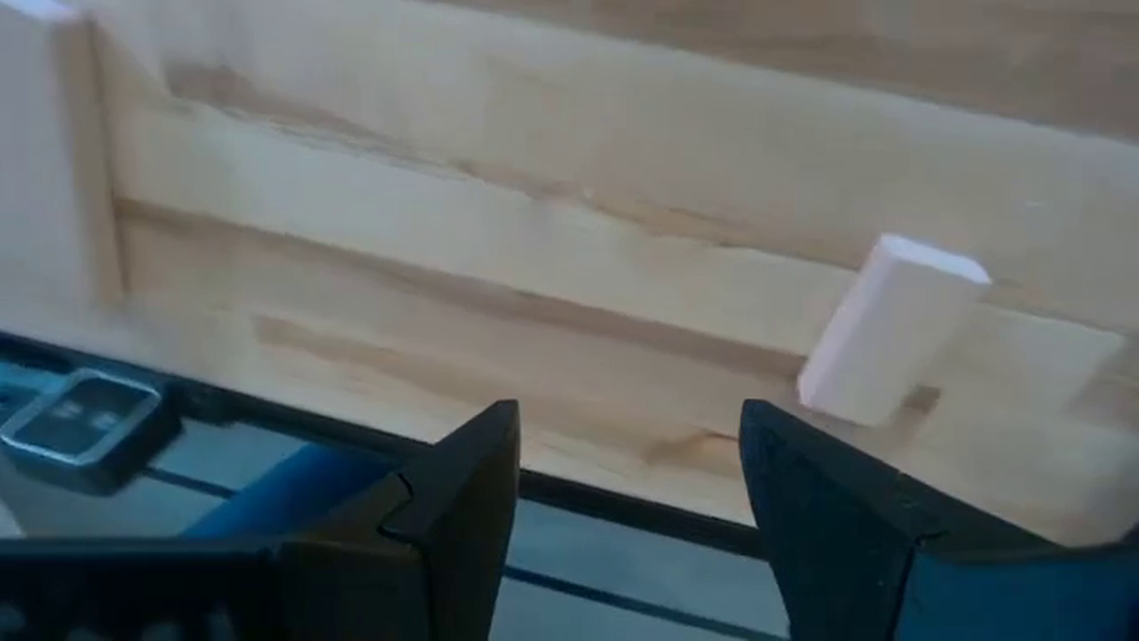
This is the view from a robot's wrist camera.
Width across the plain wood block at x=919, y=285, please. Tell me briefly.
Somewhere near 3.2 cm.

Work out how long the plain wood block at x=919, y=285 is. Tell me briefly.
6.3 cm or so.

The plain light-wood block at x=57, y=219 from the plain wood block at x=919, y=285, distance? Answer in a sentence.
My estimate is 30.2 cm.

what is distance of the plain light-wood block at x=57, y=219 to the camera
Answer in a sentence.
The depth is 21.7 cm.

